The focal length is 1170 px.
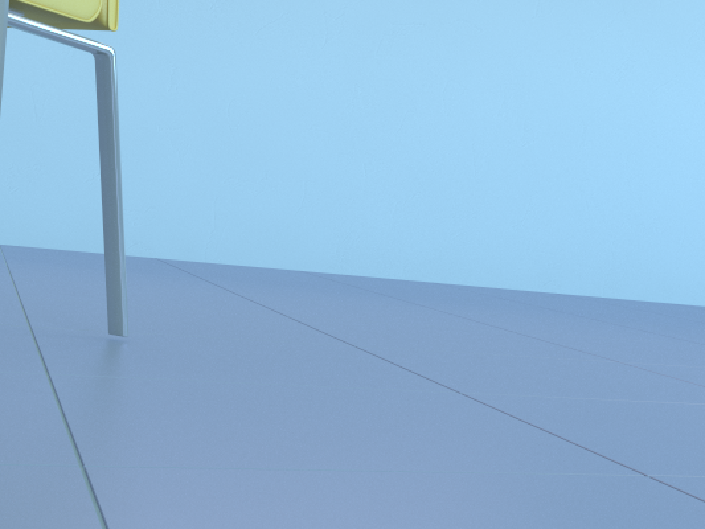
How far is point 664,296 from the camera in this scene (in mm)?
3575

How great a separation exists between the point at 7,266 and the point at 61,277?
22cm

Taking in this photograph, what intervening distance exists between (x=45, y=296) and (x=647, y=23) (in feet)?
7.63

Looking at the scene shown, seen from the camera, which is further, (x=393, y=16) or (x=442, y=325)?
(x=393, y=16)

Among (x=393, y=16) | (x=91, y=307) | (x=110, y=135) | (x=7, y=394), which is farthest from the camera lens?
(x=393, y=16)

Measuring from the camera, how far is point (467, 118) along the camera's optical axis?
3382 millimetres

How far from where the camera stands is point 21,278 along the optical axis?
207 centimetres

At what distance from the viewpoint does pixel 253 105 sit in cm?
323

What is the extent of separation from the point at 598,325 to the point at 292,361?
1.14 m

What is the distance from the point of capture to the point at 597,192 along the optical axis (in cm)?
350

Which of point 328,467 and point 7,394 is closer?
point 328,467

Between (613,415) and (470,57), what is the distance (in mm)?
2395

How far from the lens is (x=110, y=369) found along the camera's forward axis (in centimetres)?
110

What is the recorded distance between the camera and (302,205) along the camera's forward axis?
3.28 meters

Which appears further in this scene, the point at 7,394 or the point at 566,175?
the point at 566,175

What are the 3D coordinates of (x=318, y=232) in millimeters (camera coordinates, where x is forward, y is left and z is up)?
(3296, 94, 90)

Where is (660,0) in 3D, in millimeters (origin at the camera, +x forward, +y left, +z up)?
(3507, -930, 798)

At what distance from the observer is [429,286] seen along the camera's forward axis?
3.15 meters

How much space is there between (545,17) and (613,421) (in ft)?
8.31

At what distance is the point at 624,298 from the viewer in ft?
11.6

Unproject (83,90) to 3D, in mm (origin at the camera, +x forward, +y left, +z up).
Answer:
(3124, 688, 447)

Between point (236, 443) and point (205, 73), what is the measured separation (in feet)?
8.17

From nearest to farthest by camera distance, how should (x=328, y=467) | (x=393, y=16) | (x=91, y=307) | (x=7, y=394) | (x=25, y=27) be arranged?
(x=328, y=467)
(x=7, y=394)
(x=25, y=27)
(x=91, y=307)
(x=393, y=16)
